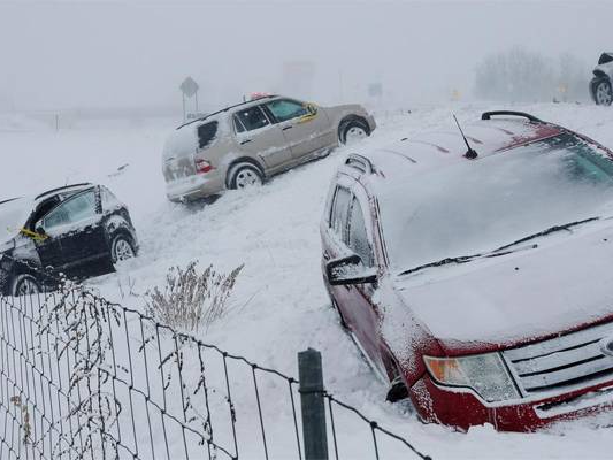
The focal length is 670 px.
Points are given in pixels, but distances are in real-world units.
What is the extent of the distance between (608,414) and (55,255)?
978 cm

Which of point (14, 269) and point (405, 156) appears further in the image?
point (14, 269)

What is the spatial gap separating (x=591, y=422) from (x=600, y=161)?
2.19m

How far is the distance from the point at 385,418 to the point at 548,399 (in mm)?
1074

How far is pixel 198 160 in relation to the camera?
1374 cm

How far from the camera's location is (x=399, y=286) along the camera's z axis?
407cm

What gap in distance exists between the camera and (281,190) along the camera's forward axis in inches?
532

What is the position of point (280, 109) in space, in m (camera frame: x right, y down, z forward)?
(-0.58, -2.64, 14.86)

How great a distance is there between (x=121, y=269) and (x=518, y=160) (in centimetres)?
860

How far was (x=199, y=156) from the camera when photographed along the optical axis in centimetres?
1372

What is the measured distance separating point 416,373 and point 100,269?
922 cm

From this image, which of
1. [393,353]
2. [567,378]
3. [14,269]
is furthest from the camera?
[14,269]

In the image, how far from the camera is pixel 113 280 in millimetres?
10919

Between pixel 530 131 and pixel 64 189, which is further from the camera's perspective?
pixel 64 189

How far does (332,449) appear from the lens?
3496 millimetres

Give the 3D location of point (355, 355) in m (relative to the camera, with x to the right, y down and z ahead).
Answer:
(0.40, 1.01, 5.41)

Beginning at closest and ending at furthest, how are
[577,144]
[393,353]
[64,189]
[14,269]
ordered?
1. [393,353]
2. [577,144]
3. [14,269]
4. [64,189]

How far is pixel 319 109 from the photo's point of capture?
49.9 feet

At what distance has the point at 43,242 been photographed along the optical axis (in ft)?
36.2

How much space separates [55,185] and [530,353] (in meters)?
29.1

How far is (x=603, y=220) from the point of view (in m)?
4.17

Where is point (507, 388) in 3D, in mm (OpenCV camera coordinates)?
(1002, 787, 3344)

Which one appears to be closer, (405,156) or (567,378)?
(567,378)
